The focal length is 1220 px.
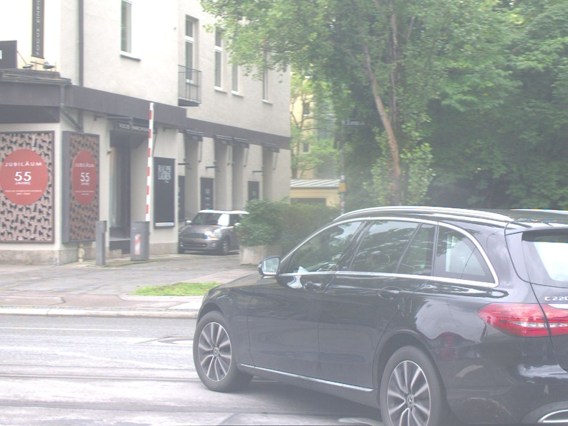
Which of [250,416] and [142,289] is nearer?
[250,416]

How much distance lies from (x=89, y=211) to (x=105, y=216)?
2.73 feet

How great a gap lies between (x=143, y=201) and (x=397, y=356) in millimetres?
28415

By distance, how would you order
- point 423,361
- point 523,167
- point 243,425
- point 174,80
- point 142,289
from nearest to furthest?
point 423,361
point 243,425
point 142,289
point 523,167
point 174,80

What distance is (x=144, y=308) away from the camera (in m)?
19.3

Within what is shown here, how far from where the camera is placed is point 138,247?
3380 cm

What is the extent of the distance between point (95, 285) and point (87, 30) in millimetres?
9518

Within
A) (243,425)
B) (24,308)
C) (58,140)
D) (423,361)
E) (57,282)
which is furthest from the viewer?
(58,140)

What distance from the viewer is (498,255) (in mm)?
6772

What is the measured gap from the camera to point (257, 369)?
9.35 metres

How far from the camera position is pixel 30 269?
28320 millimetres

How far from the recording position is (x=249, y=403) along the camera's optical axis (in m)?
9.32

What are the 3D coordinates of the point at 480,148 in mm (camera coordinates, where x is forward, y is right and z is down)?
(32571, 5243, -1715)

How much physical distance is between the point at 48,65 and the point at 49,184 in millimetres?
2951

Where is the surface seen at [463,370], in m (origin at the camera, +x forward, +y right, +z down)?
(6.74, 0.99, 0.87)

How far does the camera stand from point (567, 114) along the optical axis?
26.1 metres

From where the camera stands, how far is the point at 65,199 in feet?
99.1

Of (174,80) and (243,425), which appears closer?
(243,425)

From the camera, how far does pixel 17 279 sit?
25139mm

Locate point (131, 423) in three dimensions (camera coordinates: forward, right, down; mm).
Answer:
(8449, -1061, 1455)

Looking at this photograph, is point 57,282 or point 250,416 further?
point 57,282

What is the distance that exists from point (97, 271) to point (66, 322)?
35.4 feet

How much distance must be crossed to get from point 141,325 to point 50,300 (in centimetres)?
420
